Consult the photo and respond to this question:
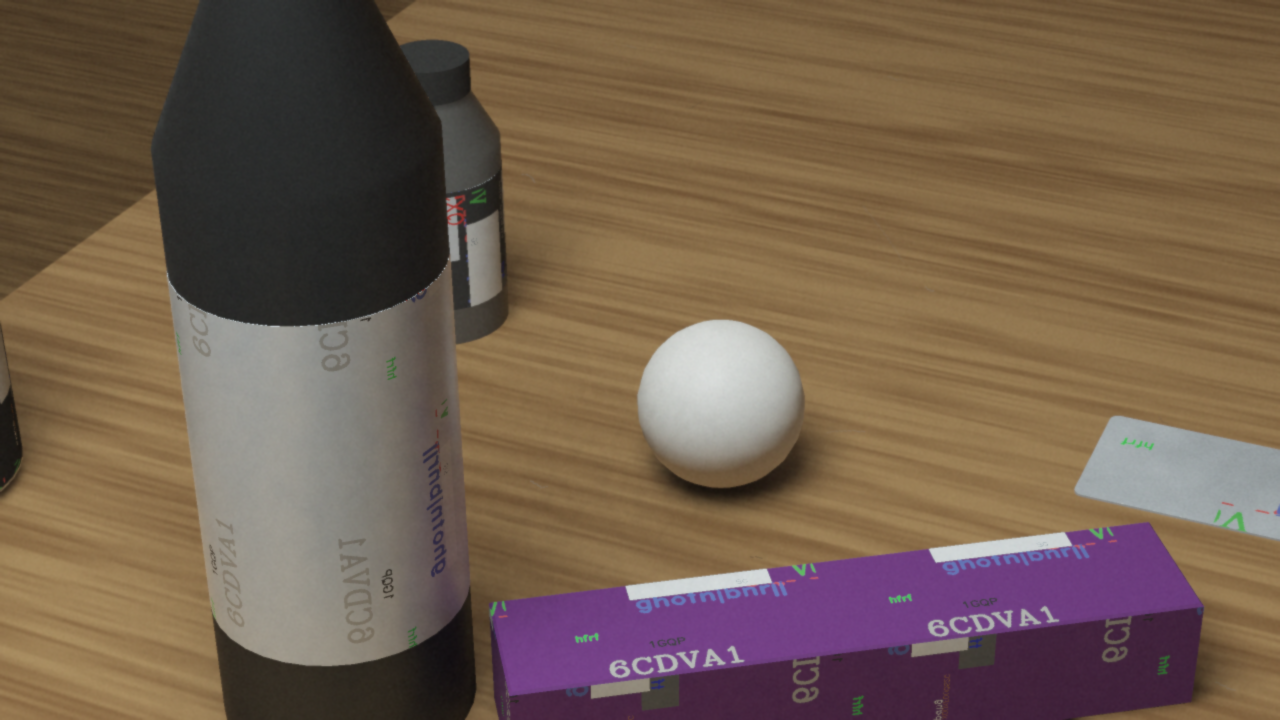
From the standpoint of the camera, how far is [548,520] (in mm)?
792

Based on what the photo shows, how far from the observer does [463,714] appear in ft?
2.302

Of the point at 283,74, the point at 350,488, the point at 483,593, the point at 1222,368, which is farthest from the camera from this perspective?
the point at 1222,368

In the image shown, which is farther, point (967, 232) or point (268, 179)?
point (967, 232)

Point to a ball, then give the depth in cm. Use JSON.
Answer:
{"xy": [721, 403], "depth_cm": 77.2}

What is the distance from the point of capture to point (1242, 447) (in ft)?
2.701

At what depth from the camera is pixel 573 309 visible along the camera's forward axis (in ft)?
2.999

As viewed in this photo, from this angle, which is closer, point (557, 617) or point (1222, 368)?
point (557, 617)

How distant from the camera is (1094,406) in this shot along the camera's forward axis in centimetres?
84.9

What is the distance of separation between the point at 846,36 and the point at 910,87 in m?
0.065

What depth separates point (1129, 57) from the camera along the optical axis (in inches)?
43.81

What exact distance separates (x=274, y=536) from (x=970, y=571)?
207 millimetres

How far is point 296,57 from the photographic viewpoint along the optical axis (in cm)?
58.3

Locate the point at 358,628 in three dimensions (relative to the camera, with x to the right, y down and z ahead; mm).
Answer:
(-78, 75, 657)

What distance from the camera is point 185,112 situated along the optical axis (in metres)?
0.595

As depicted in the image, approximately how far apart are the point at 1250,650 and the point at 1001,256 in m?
0.259

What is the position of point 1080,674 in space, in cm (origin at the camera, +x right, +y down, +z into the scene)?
(12.9, 9.2, 69.1)

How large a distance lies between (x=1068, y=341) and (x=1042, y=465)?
87 millimetres
